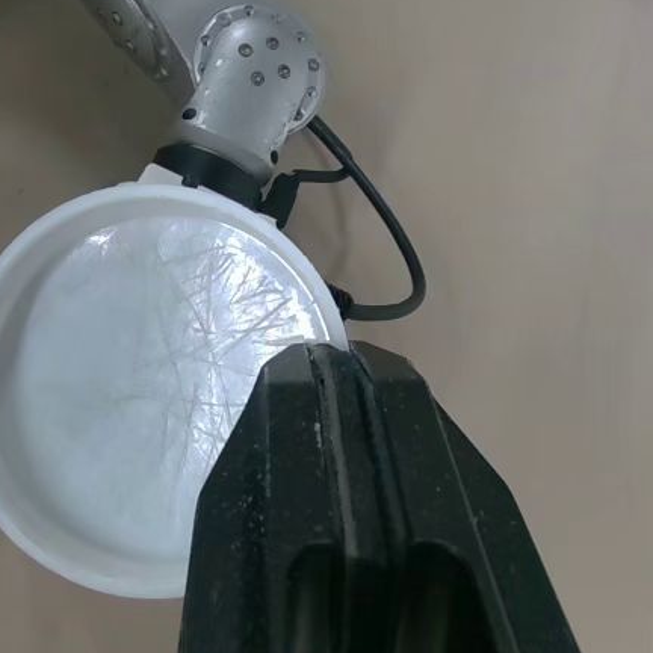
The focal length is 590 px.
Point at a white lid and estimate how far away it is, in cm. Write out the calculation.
Pixel: (121, 330)
Endpoints: (13, 540), (237, 204)
Span in pixels = √((237 − 13)² + (540 − 204)²) = 404 px
Physical span ≈ 6.5 cm
Distance from the camera = focal length × physical span ÷ span in pixels = 590 × 6.5 ÷ 404 = 9.5 cm
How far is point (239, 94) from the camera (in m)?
0.225
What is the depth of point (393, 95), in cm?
34.0
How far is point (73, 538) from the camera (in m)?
0.097
